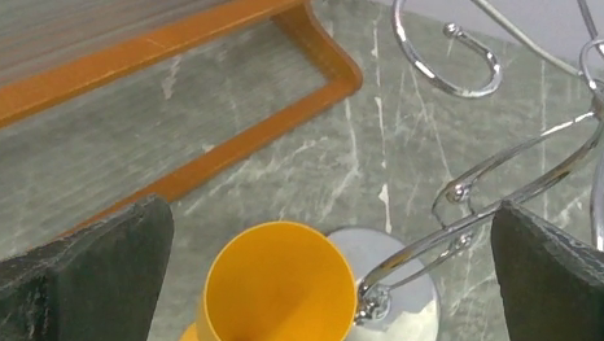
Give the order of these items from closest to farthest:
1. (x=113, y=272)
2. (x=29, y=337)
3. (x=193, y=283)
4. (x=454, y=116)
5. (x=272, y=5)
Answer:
(x=29, y=337), (x=113, y=272), (x=272, y=5), (x=193, y=283), (x=454, y=116)

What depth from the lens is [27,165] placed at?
0.47 metres

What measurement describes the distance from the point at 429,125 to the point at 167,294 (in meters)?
0.34

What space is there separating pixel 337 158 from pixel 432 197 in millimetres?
109

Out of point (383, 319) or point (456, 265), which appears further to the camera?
point (456, 265)

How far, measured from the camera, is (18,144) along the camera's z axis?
47.4cm

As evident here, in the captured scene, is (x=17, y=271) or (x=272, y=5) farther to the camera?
(x=272, y=5)

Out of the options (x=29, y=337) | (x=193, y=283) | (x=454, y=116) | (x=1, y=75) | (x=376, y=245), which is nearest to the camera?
(x=29, y=337)

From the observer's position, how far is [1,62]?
0.34 m

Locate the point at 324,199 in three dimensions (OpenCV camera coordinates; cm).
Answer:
(2.4, 2.7, 54.0)

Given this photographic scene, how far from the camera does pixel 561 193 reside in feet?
2.11

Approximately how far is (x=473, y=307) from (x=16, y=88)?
0.42 m

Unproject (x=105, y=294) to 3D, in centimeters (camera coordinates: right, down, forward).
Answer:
(-3.8, 2.4, 11.6)

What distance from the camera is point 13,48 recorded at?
0.35 metres

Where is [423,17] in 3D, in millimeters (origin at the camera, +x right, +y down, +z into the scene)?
(163, -204, 727)

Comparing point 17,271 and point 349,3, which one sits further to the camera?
point 349,3

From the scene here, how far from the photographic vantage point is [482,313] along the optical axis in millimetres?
530

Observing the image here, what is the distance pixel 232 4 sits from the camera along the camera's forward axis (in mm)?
409

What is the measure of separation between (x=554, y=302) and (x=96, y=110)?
18.72 inches

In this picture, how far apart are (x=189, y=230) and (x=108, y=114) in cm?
13.0

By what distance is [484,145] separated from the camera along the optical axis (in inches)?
25.32

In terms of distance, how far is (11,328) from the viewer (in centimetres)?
8.5

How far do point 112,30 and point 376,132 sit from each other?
313 millimetres
